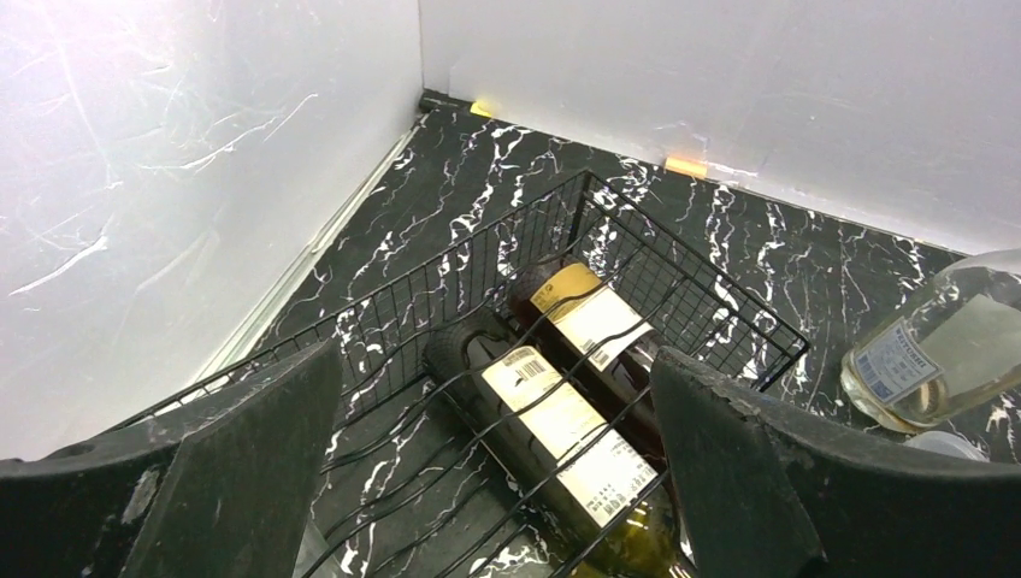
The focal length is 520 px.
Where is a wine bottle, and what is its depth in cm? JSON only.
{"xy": [537, 438], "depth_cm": 33.5}
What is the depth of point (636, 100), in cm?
61.7
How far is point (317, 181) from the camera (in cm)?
53.1
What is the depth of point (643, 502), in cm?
32.5
